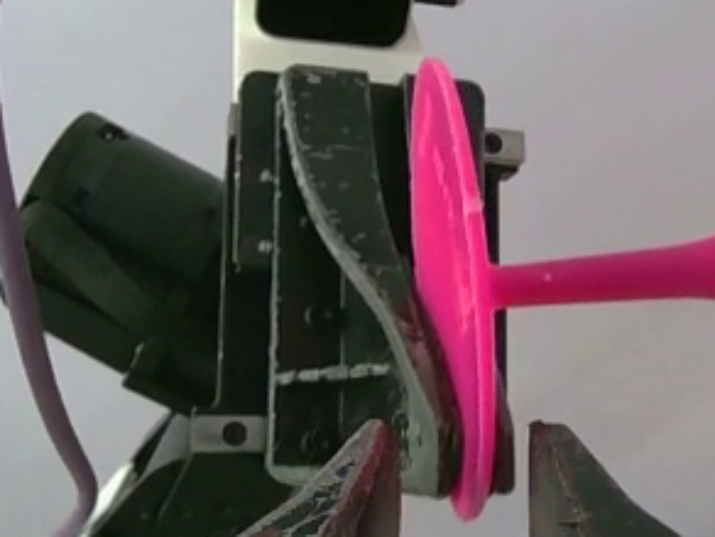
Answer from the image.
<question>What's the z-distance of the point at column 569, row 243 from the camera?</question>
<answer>About 68.0 centimeters</answer>
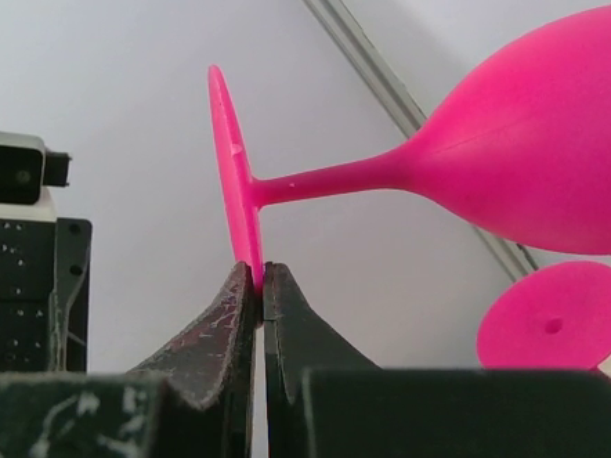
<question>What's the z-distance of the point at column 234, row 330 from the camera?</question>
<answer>About 9.6 centimeters</answer>
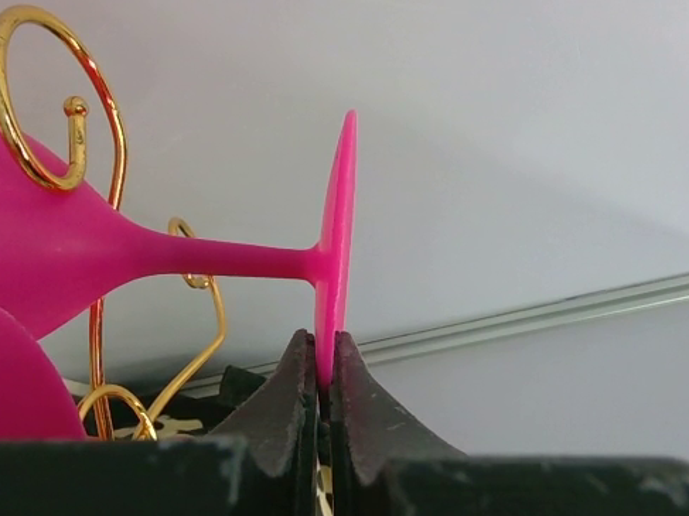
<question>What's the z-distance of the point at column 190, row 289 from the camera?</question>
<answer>About 50.8 centimeters</answer>
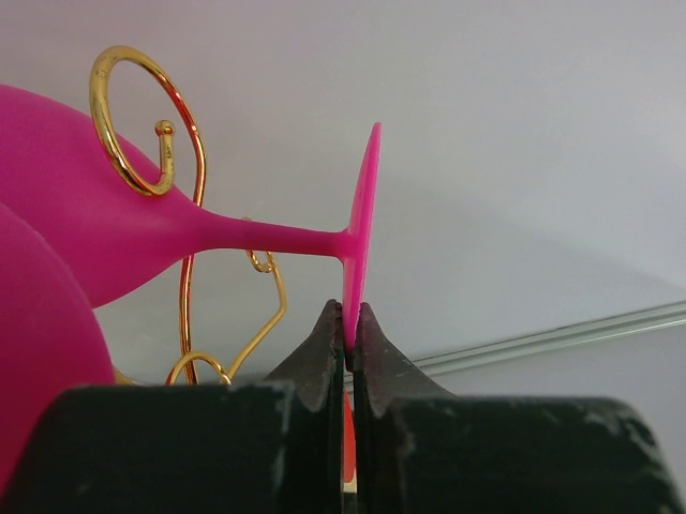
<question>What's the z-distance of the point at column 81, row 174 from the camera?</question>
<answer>About 13.3 centimeters</answer>
